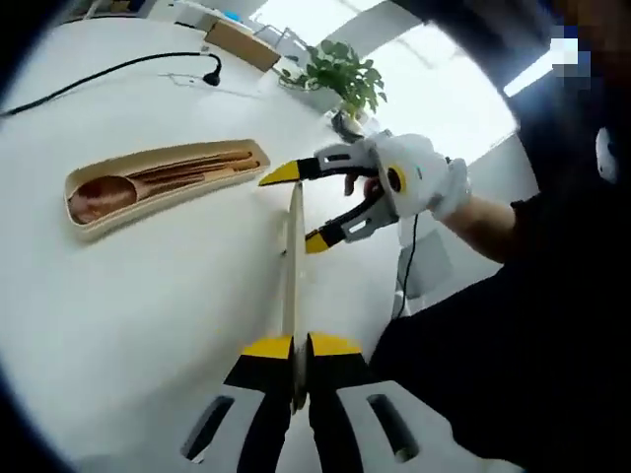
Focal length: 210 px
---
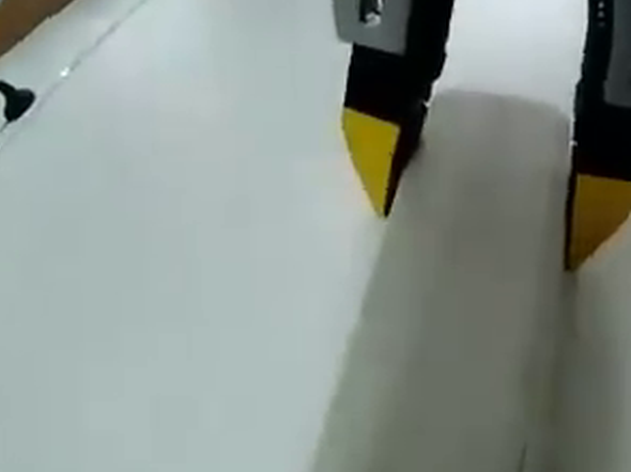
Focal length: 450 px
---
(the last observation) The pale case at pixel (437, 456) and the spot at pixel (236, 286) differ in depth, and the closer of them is the pale case at pixel (437, 456).
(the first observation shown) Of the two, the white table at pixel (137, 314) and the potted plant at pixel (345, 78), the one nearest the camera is the white table.
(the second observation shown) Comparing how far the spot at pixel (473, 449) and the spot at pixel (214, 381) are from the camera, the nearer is the spot at pixel (473, 449).
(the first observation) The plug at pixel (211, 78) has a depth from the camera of 0.277 m.
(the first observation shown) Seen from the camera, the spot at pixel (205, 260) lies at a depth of 0.159 m.
